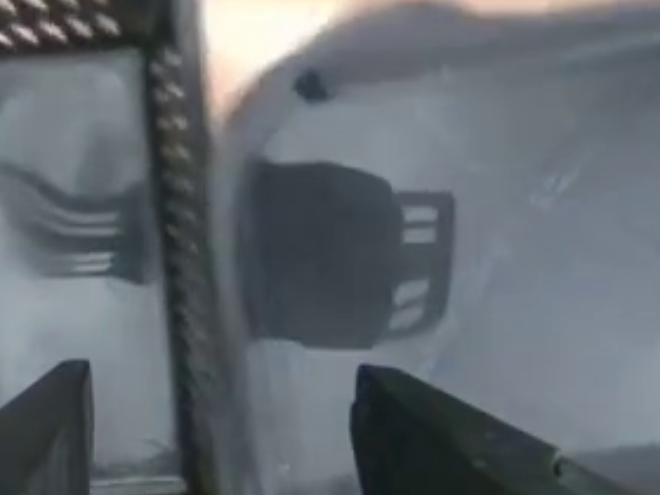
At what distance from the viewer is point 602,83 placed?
222 mm

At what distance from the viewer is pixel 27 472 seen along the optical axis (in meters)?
0.066

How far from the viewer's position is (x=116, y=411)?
21.4cm

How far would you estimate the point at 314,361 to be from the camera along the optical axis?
0.728ft

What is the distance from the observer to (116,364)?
0.693 feet

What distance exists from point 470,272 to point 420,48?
6.3 cm

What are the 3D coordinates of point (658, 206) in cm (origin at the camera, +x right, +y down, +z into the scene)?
(8.7, -1.1, 23.2)

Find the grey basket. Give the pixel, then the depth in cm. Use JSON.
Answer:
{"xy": [590, 276], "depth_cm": 23.2}

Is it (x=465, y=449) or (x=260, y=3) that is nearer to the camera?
(x=465, y=449)

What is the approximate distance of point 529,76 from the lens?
219 millimetres

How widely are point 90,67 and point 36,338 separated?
7.7 cm

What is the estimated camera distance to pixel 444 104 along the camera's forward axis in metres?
0.216

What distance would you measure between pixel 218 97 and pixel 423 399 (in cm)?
13.0

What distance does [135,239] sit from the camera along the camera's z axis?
0.206 meters

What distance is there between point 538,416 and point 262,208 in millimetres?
100

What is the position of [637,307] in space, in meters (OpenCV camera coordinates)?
(0.083, 0.017, 0.236)

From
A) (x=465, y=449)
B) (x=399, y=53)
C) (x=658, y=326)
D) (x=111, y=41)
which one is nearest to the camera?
(x=465, y=449)

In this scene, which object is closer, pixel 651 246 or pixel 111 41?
pixel 111 41
